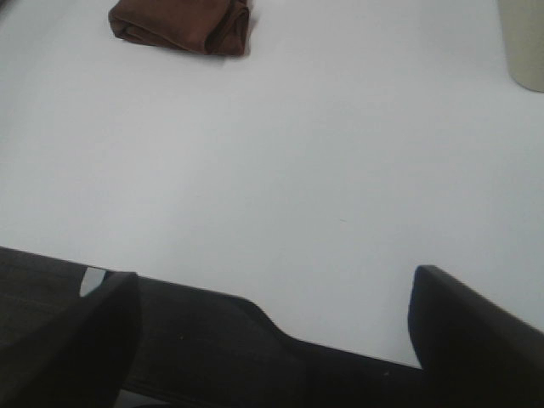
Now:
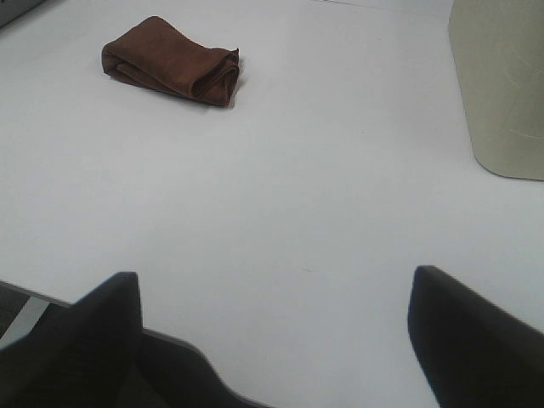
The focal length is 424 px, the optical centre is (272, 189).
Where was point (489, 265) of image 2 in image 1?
[522, 194]
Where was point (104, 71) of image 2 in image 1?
[115, 35]
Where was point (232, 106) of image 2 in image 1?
[248, 53]
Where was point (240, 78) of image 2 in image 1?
[252, 16]
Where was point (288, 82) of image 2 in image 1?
[302, 14]
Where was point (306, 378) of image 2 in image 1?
[352, 321]
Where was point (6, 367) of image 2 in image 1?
on the gripper
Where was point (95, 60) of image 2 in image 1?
[104, 23]
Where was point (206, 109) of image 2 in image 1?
[221, 61]
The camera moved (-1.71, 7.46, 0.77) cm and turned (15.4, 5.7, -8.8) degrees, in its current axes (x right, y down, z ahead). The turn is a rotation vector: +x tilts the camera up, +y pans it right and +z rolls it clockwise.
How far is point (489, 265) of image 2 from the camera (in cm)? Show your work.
Match in image 1: (522, 194)
Lens distortion: small
Corrected for the turn = (522, 194) rotated by (-15.4, -5.7, 8.8) degrees = (467, 343)
Parallax in y = 343 - 265 = 78 px
Pixels from centre = 343 - 189 = 154 px
Depth = (focal length × move down - pixels from centre × move ahead) / parallax = (424 × 7.46 - 154 × 0.77) / 78 = (3163.04 - 118.58) / 78 = 3044.46 / 78 = 39.0 cm
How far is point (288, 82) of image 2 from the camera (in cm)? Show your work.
Match in image 1: (302, 14)
Lens distortion: small
Corrected for the turn = (302, 14) rotated by (-15.4, -5.7, 8.8) degrees = (275, 140)
Parallax in y = 140 - 82 = 58 px
Pixels from centre = 140 - 189 = -49 px
Depth = (focal length × move down - pixels from centre × move ahead) / parallax = (424 × 7.46 - (-49) × 0.77) / 58 = (3163.04 - (-37.73)) / 58 = 3200.77 / 58 = 55.2 cm
